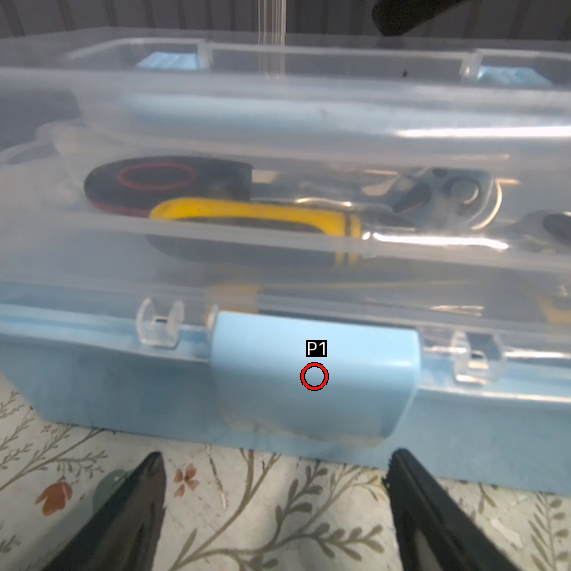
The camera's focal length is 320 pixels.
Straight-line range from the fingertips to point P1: 4cm.
